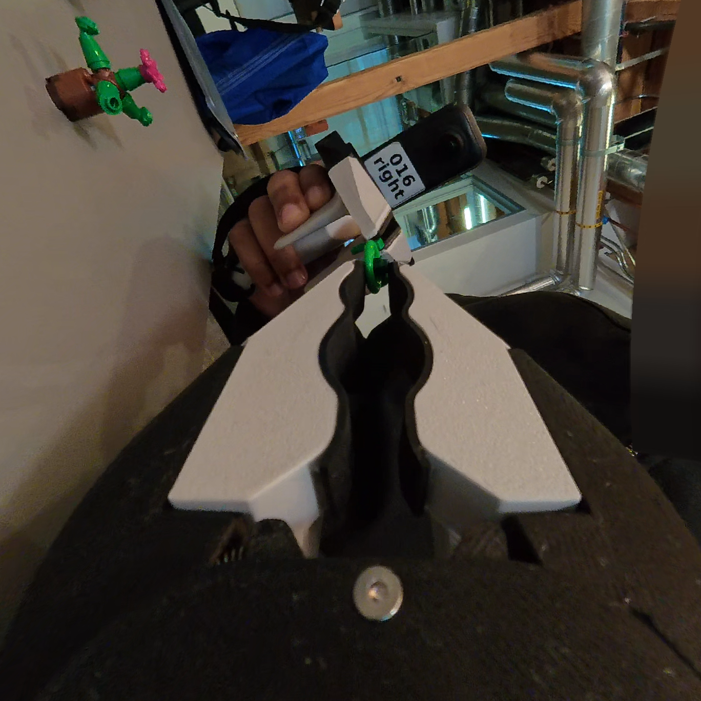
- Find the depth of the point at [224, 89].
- 167.2 centimeters
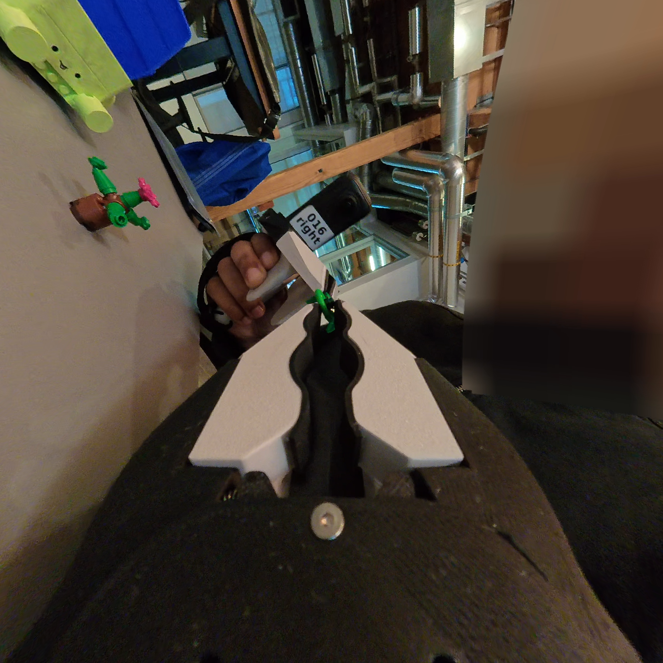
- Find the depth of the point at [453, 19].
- 193.3 centimeters
